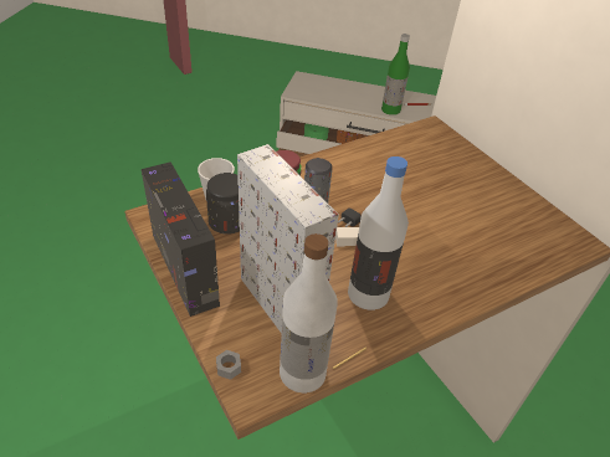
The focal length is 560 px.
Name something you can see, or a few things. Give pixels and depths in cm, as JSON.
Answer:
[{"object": "nut", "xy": [226, 358], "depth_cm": 90.9}, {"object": "jar", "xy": [224, 203], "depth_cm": 107.4}, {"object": "bottle", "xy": [380, 241], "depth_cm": 89.8}, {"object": "box", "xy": [277, 226], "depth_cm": 81.8}]

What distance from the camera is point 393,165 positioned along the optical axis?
2.724 feet

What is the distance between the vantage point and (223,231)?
3.681ft

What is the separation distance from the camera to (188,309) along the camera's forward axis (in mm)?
974

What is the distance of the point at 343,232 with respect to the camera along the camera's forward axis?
1.122 m

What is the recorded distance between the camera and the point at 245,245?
963 millimetres

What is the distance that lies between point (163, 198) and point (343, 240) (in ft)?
1.211

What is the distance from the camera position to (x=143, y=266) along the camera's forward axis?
2163 millimetres

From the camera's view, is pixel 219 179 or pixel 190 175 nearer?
pixel 219 179

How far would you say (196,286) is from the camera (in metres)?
0.933

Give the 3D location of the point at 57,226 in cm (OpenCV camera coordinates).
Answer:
(-103.7, -0.8, 229.3)

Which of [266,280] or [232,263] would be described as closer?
[266,280]

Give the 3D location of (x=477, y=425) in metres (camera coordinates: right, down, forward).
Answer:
(0.539, 0.616, 1.774)

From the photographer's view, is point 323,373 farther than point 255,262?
No

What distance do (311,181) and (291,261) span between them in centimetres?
31.4

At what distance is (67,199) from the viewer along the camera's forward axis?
95.29 inches

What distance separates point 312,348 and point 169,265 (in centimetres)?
35.9

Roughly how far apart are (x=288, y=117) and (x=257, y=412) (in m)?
1.630
